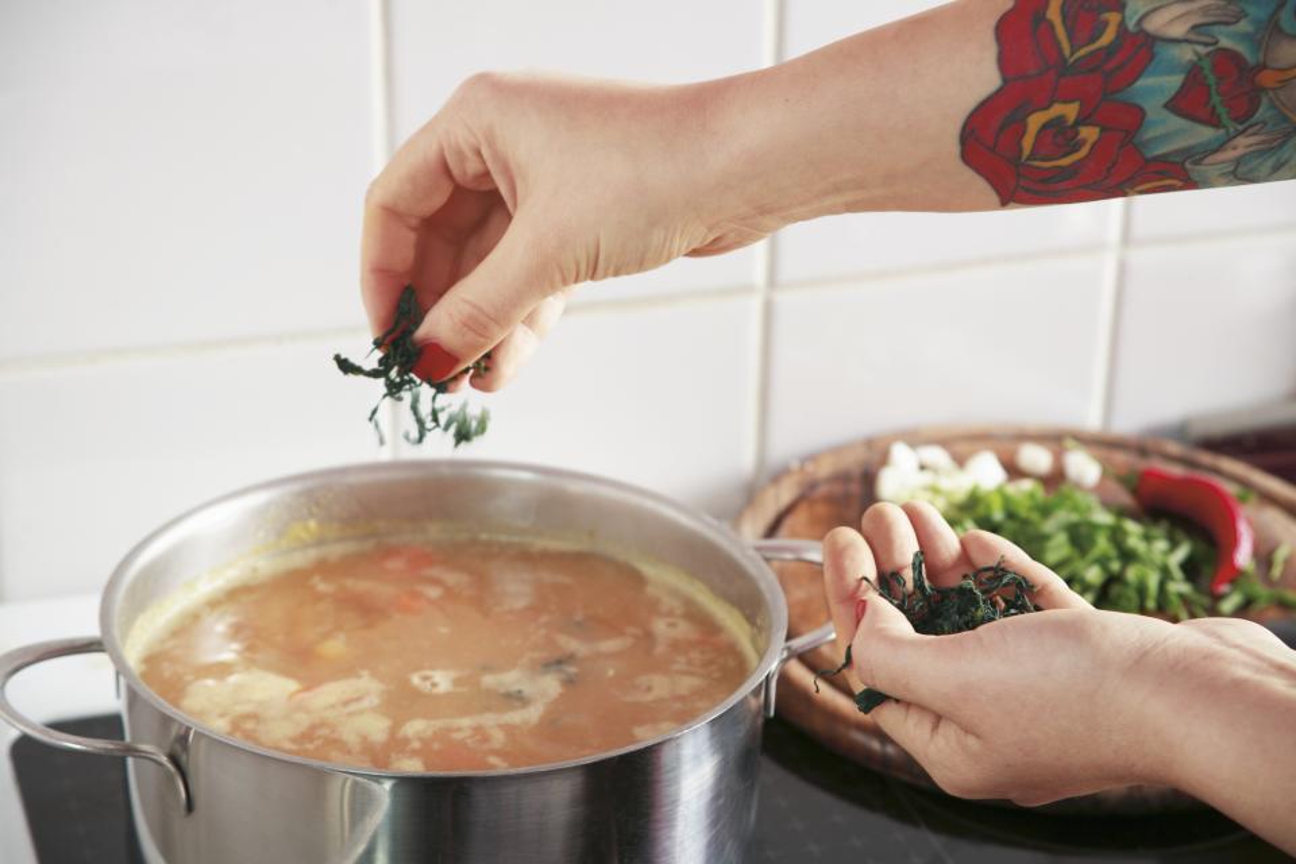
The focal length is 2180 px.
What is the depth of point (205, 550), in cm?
79.4
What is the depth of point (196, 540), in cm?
78.6
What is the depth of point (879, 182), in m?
0.71
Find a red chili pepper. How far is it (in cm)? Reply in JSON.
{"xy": [1203, 513], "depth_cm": 97.9}
